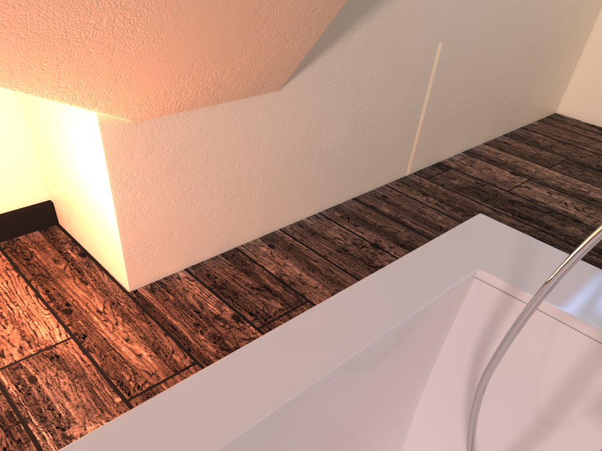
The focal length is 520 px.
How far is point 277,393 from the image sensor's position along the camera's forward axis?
0.53 meters

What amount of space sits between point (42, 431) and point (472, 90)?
2.24 m

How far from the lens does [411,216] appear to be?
2162mm

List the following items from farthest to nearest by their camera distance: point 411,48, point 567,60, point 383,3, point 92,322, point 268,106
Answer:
point 567,60
point 411,48
point 383,3
point 268,106
point 92,322

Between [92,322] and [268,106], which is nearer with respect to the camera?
[92,322]

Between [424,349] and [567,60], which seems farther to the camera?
[567,60]

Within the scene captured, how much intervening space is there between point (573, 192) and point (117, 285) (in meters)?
2.06

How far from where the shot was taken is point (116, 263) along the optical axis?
5.32 ft

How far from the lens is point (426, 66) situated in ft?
6.93

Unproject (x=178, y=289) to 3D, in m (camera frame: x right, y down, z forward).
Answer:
(-0.39, 0.14, 1.68)

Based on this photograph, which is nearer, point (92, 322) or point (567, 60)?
point (92, 322)

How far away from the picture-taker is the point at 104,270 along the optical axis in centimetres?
173

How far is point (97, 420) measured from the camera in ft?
4.18

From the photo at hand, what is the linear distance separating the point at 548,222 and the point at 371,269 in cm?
90

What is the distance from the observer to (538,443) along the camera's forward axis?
2.43 ft

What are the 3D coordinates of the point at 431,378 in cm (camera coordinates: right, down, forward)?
(21, 21, 84)

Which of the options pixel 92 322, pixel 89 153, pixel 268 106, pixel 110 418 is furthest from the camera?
pixel 268 106

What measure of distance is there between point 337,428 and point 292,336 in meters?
0.16

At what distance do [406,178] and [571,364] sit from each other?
183 centimetres

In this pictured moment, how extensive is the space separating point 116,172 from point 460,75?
1630mm

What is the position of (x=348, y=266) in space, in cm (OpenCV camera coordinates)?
(17, 7, 184)

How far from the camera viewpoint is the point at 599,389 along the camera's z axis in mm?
663

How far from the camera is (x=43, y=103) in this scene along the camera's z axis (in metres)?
1.51
